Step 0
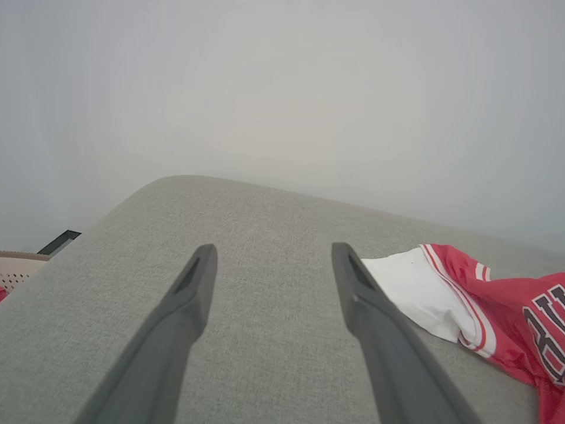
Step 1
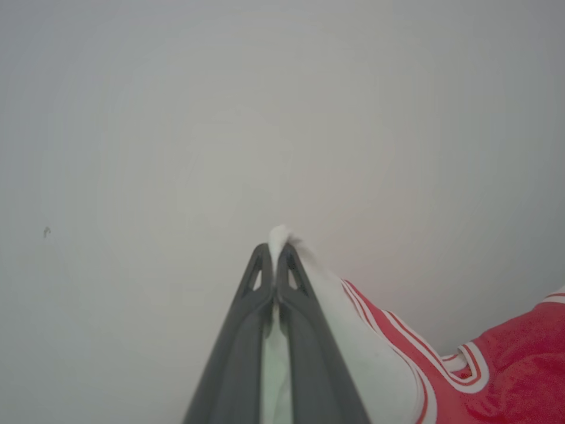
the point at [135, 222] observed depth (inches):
10
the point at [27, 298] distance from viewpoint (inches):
10
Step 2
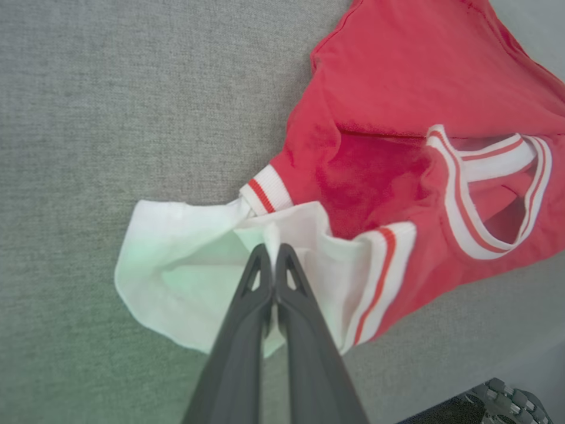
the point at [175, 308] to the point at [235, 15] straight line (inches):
7
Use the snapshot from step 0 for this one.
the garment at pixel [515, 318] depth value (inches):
10
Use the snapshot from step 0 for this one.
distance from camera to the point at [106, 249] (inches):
13
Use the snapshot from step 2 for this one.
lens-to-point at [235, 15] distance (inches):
7
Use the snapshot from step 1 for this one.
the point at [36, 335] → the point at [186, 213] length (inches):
7
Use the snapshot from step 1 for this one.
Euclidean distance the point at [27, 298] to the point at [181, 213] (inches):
6
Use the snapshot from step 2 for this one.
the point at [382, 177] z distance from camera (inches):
7
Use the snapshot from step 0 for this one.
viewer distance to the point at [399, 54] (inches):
20
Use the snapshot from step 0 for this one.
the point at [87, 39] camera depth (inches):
21
